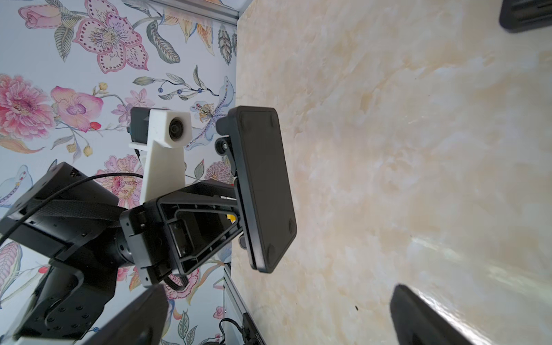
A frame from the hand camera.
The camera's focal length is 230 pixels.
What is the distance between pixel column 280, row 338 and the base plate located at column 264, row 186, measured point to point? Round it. ~16 in
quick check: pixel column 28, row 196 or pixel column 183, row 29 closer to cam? Pixel column 28, row 196
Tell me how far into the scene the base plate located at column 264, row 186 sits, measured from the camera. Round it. ~6 in
